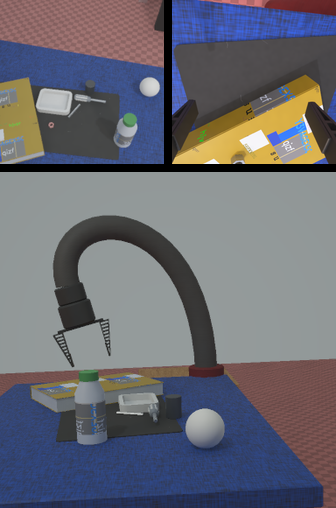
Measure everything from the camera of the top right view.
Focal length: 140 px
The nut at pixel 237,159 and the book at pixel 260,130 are 48mm apart.
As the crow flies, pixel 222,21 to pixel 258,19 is 35mm.
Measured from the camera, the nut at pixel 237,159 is 171mm away.
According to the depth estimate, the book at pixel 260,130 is 167mm from the camera.
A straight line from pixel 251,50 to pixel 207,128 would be 110mm long.
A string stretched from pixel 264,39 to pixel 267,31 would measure 8mm.
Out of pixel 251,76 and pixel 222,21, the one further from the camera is pixel 251,76.
